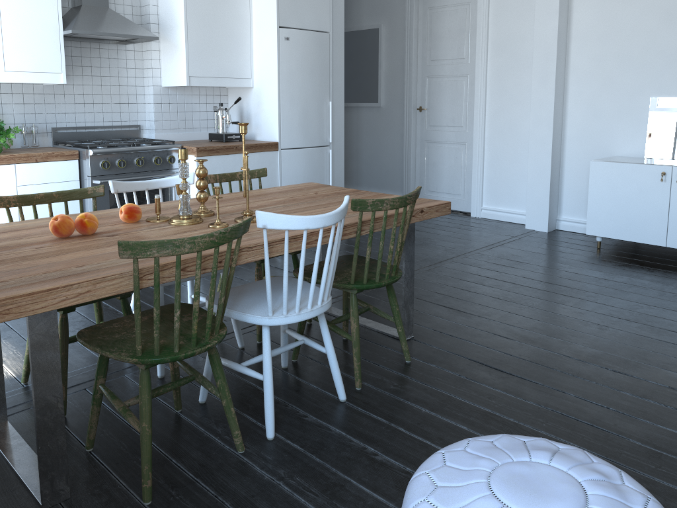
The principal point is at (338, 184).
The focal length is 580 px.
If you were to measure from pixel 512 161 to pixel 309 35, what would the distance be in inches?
94.8

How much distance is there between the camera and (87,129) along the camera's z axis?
452 centimetres

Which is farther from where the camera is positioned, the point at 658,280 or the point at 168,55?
the point at 168,55

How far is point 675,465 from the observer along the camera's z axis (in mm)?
1948

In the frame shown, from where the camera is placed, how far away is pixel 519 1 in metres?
5.59

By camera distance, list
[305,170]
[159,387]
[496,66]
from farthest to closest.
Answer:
1. [496,66]
2. [305,170]
3. [159,387]

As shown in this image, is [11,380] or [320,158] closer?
[11,380]

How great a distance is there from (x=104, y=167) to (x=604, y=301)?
3347 millimetres

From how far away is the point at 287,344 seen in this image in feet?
8.58

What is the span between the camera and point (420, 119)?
21.7ft

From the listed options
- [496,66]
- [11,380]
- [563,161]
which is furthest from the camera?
[496,66]

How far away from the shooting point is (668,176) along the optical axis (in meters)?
4.33

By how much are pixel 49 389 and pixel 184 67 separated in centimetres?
320

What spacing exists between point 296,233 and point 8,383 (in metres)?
1.48

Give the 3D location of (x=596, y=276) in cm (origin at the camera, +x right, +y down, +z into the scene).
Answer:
(180, 64, 406)

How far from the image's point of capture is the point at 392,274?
8.44ft

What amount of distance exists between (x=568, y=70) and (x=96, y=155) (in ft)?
13.4

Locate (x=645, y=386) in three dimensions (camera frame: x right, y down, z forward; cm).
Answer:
(131, 86, 249)

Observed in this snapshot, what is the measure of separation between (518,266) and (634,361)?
1.59 meters

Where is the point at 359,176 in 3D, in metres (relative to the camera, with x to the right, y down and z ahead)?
(0.26, -0.10, 7.30)

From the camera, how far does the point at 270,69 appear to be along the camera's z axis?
480 cm

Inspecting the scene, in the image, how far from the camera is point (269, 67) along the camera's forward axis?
189 inches
